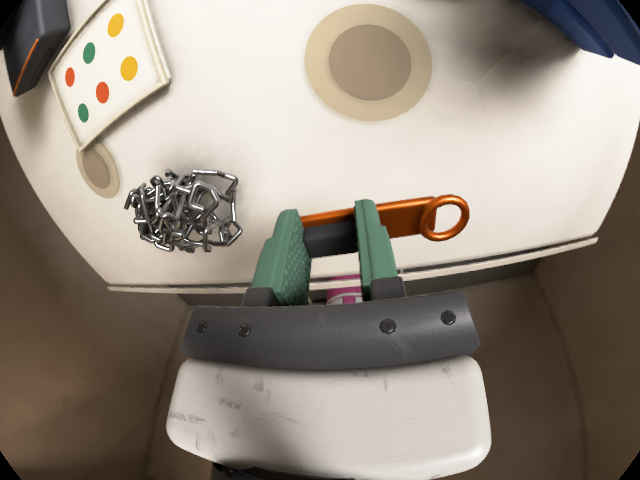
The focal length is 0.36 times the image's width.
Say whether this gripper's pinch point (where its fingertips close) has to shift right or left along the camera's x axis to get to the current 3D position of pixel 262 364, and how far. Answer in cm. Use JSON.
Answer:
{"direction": "left", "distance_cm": 2.3}

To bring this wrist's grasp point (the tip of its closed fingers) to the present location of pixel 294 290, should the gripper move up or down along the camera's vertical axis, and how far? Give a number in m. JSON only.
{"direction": "down", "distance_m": 0.028}

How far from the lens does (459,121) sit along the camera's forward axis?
17.6 cm

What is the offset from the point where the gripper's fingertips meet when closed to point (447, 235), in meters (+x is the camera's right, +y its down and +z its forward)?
(0.070, 0.003, -0.007)

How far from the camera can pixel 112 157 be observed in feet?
0.67

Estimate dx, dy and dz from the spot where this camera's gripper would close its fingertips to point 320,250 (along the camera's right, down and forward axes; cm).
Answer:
(-0.6, 1.1, -0.4)

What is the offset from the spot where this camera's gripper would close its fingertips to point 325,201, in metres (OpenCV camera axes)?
(0.000, -0.038, 0.125)

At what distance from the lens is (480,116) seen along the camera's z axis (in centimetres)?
16.8

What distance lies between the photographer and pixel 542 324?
3.717 ft

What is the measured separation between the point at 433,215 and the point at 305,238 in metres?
0.07

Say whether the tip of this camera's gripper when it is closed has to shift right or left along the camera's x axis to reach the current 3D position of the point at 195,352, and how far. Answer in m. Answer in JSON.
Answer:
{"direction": "left", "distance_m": 0.047}

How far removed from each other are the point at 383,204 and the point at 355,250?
0.03m

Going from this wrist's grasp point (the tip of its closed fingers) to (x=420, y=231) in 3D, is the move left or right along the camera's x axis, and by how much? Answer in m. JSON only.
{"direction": "right", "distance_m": 0.051}

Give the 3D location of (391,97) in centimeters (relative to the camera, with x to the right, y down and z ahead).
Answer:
(6.3, -12.5, 16.9)

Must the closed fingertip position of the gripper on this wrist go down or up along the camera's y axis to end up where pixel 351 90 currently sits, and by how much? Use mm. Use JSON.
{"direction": "up", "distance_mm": 122}

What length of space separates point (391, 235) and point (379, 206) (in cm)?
2.2

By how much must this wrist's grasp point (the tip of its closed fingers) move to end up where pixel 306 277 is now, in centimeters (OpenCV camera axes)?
(-1.4, 2.5, -0.9)

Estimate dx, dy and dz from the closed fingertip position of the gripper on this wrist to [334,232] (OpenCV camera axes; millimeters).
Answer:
(1, 2, -11)

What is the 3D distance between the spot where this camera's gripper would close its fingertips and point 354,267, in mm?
213

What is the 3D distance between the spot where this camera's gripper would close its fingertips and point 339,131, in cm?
11.8
